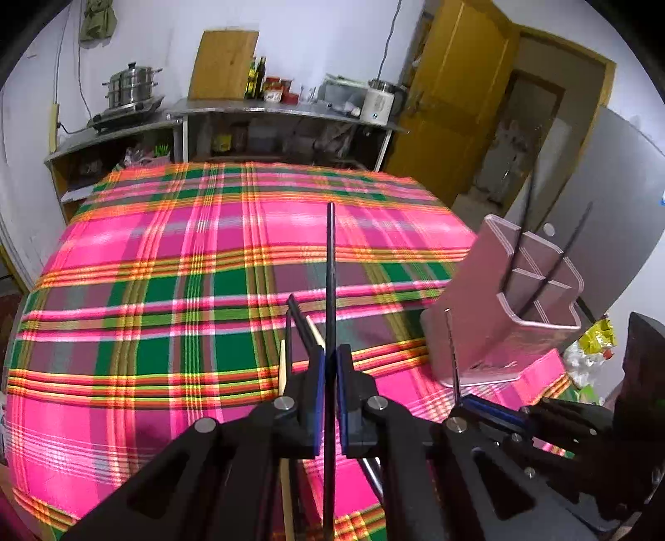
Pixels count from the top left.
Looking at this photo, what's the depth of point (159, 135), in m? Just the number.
0.781
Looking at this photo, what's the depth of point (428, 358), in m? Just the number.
0.243
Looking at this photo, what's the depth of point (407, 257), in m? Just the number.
0.349
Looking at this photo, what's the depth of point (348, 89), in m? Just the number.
1.086
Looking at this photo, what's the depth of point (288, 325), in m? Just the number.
0.233
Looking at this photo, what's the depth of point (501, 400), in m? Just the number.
0.218
